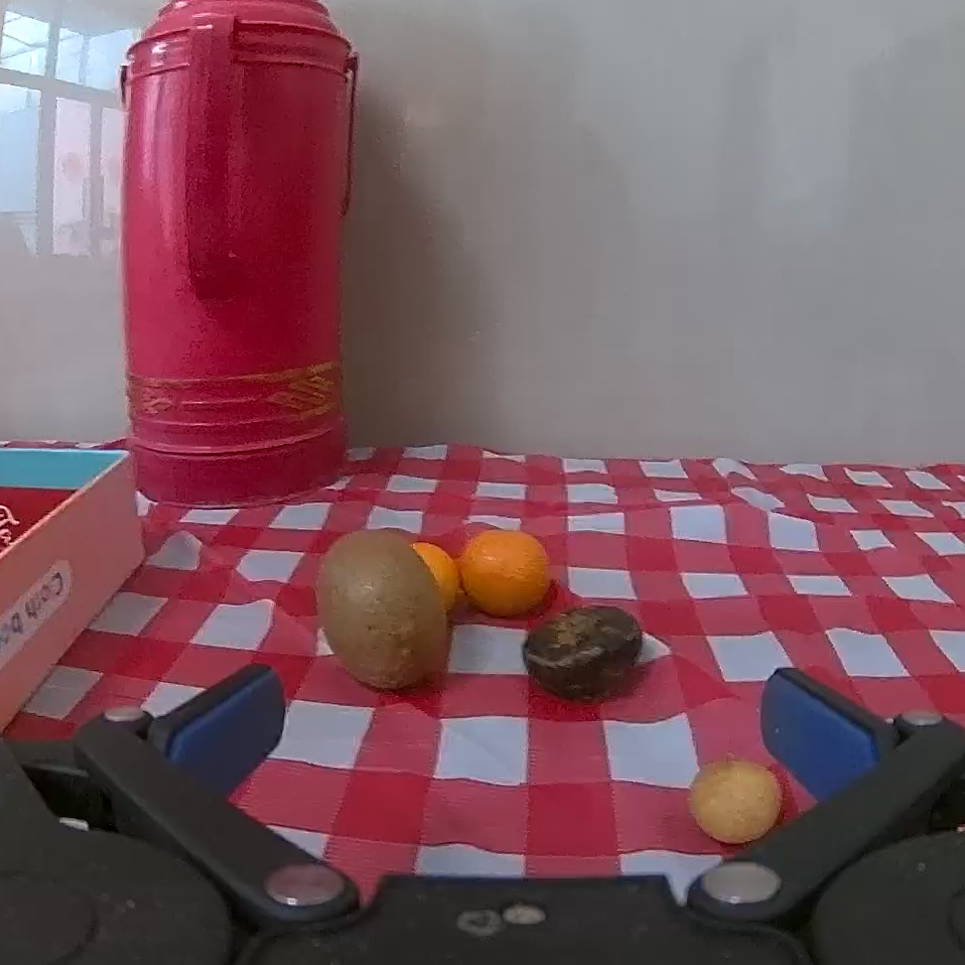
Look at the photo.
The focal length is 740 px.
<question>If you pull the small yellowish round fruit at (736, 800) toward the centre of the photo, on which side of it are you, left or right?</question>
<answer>left</answer>
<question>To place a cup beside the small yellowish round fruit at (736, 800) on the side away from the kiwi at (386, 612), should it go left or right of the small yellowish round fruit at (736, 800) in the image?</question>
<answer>right</answer>
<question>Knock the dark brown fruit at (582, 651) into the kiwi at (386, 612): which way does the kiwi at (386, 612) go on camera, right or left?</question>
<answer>left</answer>
